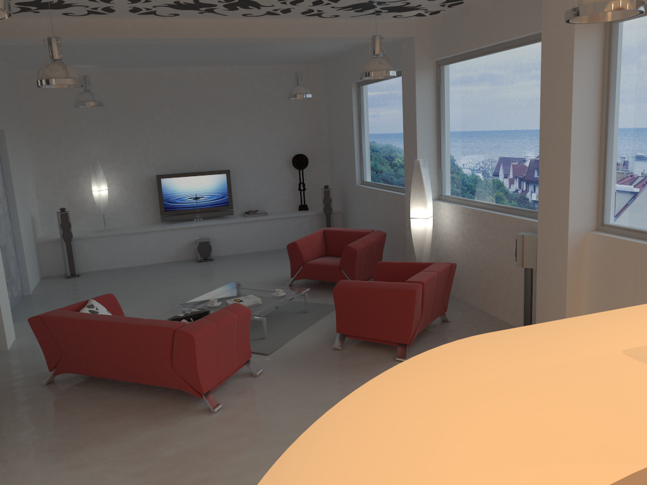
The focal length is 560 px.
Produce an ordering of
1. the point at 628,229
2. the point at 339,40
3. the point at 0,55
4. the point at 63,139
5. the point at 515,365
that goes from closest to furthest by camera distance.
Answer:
the point at 515,365 → the point at 628,229 → the point at 339,40 → the point at 0,55 → the point at 63,139

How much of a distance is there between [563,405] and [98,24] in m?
6.32

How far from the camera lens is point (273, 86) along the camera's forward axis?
10897mm

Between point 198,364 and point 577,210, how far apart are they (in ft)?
11.3

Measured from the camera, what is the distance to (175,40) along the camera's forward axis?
6358 millimetres

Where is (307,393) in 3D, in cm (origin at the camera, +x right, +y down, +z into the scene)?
(-14, 129, 481)

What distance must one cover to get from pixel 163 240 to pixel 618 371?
9.77 meters

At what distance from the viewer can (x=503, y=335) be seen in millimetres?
1227

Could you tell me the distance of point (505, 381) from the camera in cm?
102

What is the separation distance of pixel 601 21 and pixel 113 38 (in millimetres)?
4897

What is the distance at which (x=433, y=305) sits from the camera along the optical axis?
18.9ft

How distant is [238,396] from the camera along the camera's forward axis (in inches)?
190

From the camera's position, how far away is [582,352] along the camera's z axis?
3.66 ft

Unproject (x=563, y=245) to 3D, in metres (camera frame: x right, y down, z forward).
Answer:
(2.12, 0.03, 4.95)

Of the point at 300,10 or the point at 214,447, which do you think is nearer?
the point at 214,447

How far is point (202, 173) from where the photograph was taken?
1052 centimetres

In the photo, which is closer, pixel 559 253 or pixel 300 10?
pixel 559 253

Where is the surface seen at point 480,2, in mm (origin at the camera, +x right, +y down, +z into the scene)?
(1688, -2585, 6025)

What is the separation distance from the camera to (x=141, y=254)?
10090 millimetres

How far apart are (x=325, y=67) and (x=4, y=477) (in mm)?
9099

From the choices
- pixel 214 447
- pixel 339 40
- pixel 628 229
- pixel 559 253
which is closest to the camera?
pixel 214 447

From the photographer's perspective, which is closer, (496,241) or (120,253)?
(496,241)

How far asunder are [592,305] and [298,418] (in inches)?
109
